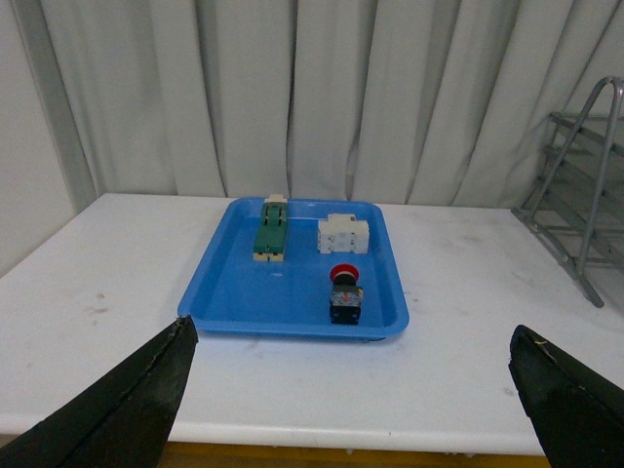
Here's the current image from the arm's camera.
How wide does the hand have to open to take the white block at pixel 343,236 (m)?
0.077
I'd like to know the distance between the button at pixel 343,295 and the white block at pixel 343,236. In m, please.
0.145
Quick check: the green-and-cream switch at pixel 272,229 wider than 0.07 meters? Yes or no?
no
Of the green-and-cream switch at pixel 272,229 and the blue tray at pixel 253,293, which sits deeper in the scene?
green-and-cream switch
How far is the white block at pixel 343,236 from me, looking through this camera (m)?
0.594
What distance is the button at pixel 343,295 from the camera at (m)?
0.468
